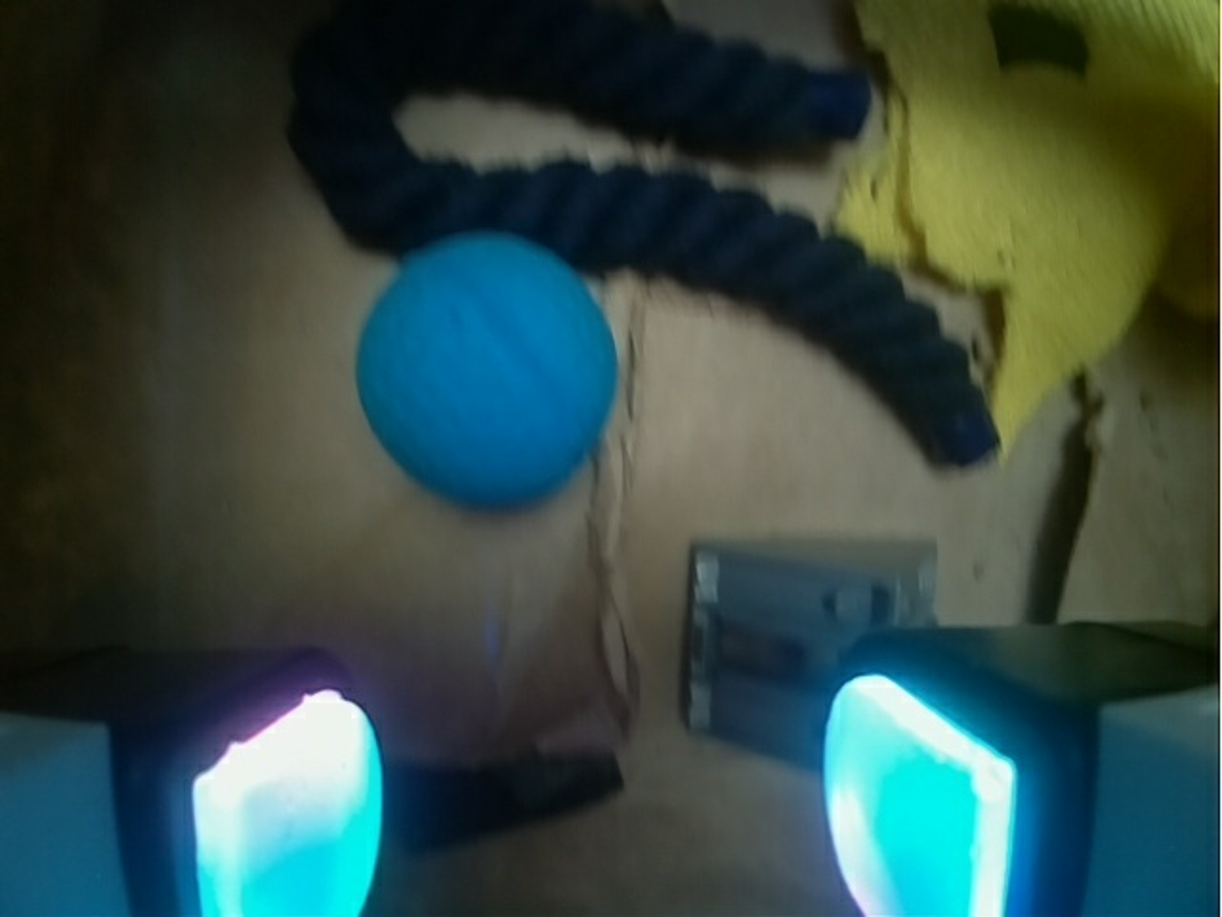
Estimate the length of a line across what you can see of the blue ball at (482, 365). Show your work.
Real size: about 5.0 cm
Edges: (380, 296), (594, 442)
Apparent size = sqrt((594 - 380)^2 + (442 - 296)^2) = 259 px
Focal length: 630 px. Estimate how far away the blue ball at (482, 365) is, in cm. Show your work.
Depth = focal length * real size / apparent size = 630 * 5.0 / 259 = 12.2 cm
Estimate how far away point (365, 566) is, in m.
0.155
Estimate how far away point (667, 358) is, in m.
0.165
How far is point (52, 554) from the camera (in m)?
0.137
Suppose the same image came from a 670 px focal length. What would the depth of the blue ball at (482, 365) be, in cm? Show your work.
Depth = focal length * real size / apparent size = 670 * 5.0 / 259 = 12.9 cm
